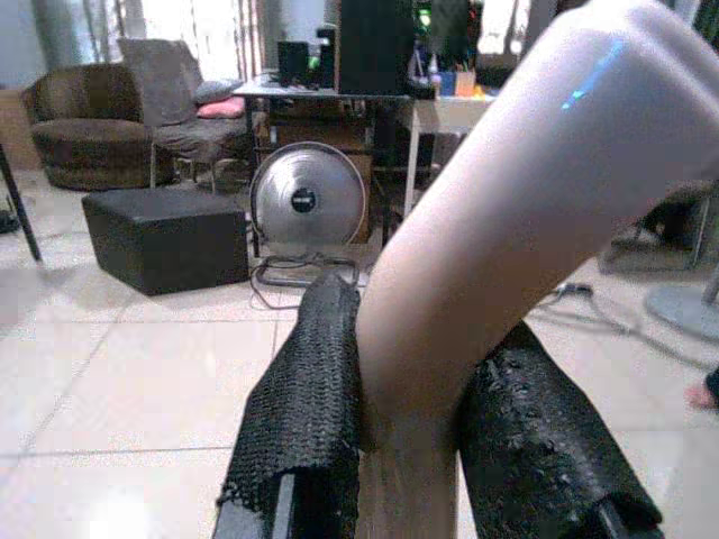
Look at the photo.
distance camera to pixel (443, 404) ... 0.070 meters
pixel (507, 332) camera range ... 0.068 meters
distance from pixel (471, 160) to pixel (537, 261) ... 0.016 meters
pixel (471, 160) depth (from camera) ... 0.062 meters
